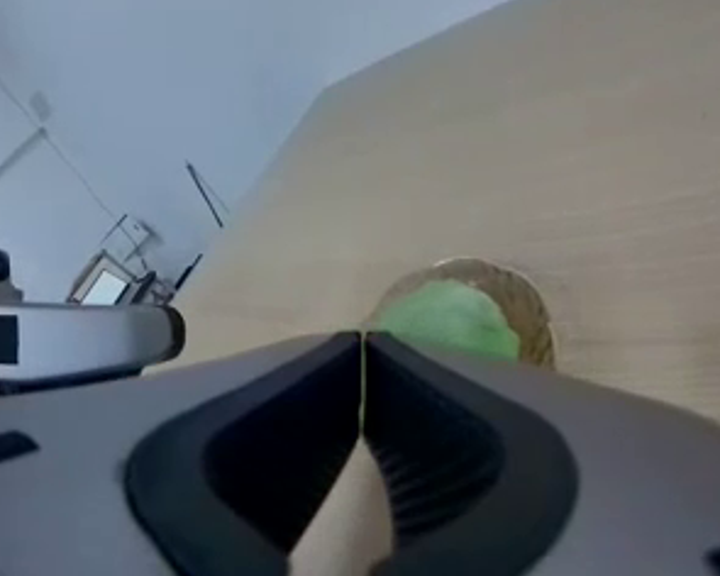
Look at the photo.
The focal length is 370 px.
the surface at (616, 50) distance from lens ... 0.331 meters
Euclidean distance the surface at (669, 325) to the surface at (320, 106) ... 0.888 meters
the surface at (320, 106) distance from lens ... 0.870 meters
the surface at (47, 196) distance from lens ... 1.860 meters
